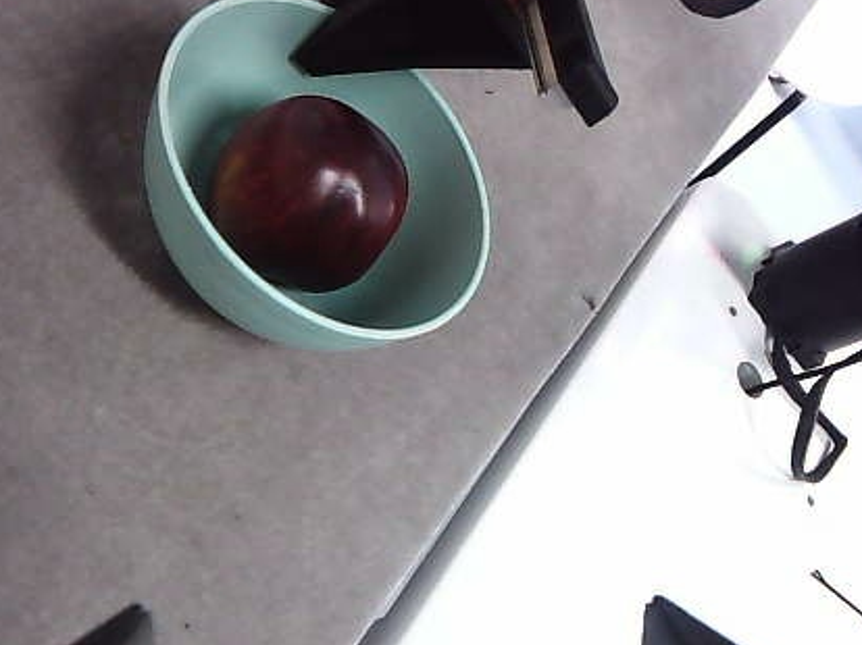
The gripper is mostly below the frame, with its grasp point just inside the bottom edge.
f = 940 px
I need to move sideways to line up with the teal bowl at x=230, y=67, and the move is 2 inches to the left.
For pointing at the teal bowl, the required shift in the wrist image is up.
Measured along the approach axis, the fingertips are short of the teal bowl by 9 inches.
